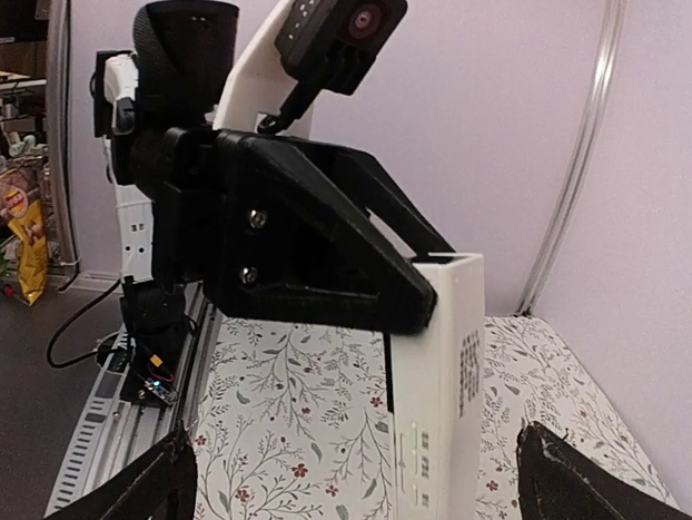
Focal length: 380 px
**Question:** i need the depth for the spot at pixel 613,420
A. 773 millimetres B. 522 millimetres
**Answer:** B.

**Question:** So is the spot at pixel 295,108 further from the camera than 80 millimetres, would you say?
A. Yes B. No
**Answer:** A.

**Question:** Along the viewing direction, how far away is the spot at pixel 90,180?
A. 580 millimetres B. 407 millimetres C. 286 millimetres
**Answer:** A.

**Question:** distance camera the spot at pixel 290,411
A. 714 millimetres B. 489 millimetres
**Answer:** B.

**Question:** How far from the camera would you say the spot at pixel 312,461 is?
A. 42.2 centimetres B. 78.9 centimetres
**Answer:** A.

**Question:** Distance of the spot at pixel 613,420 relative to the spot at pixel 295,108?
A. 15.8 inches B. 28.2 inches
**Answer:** B.

